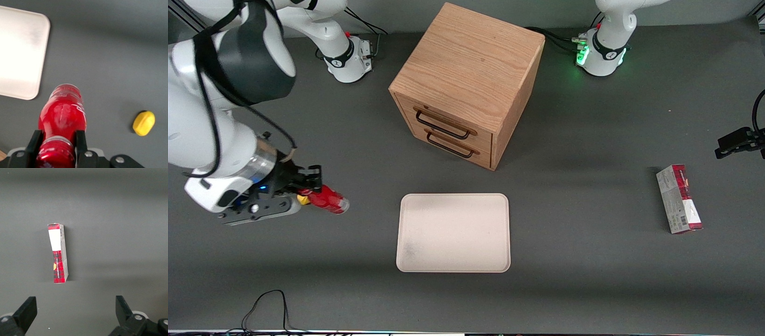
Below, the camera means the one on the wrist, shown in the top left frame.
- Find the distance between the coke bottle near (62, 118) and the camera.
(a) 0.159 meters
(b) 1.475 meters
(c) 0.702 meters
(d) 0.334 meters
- (a) 0.159 meters
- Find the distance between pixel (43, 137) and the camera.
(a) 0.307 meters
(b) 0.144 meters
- (b) 0.144 meters
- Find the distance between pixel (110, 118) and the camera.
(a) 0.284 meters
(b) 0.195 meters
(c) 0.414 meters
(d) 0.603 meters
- (d) 0.603 meters
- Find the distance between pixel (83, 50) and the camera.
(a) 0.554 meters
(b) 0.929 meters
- (a) 0.554 meters
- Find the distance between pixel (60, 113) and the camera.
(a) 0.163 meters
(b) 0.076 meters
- (a) 0.163 meters
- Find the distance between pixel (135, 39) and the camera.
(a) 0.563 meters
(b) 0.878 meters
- (a) 0.563 meters
